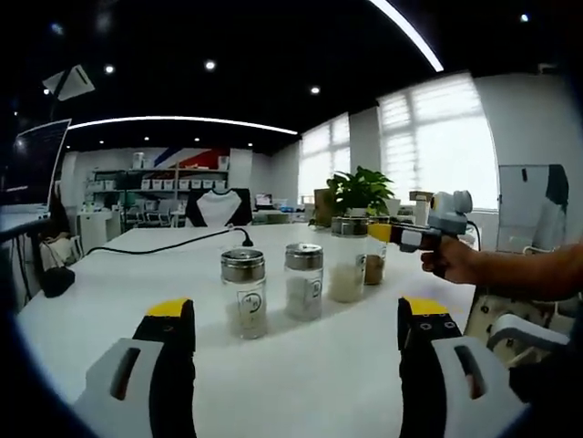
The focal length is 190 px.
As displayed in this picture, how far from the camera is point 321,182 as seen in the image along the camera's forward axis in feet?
12.43

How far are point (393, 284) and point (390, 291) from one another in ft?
0.11

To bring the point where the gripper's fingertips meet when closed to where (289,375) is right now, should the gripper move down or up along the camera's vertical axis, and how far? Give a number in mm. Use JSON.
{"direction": "down", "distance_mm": 78}

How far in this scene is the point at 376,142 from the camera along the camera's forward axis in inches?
101.32

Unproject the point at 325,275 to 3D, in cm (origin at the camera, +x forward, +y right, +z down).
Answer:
(36.9, 5.6, 11.5)

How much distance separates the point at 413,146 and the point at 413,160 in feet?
0.63

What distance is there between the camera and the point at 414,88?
1866 millimetres

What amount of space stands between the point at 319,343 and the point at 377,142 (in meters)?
2.96

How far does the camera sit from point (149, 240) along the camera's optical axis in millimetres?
559

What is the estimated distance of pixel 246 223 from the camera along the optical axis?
121.3 centimetres

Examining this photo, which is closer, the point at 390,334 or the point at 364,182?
the point at 390,334

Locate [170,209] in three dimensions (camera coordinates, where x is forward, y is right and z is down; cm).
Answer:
(371.1, -291.8, -18.5)

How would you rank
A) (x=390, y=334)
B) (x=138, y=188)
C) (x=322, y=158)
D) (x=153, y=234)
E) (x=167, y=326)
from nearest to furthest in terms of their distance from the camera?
(x=167, y=326) → (x=390, y=334) → (x=153, y=234) → (x=138, y=188) → (x=322, y=158)

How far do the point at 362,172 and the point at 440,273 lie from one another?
851 mm

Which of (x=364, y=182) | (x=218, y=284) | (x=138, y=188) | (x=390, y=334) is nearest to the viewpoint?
(x=390, y=334)

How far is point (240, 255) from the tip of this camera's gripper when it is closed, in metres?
0.07

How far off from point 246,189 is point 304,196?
3.05m

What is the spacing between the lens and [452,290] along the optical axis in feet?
0.77

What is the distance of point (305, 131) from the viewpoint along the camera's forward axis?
13.666 feet

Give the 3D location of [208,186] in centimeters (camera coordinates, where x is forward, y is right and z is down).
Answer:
(447.9, -228.7, -78.7)

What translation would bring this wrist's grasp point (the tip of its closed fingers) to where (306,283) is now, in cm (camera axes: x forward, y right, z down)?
(8.1, 1.2, 2.3)

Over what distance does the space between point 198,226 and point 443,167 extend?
2568 mm

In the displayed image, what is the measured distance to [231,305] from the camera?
16.5cm

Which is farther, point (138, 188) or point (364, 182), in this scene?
point (138, 188)

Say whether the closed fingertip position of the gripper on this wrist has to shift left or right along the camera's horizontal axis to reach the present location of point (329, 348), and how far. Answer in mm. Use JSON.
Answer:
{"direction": "right", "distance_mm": 33}

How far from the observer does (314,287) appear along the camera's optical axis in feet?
0.68

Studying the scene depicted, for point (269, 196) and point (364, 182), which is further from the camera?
point (269, 196)
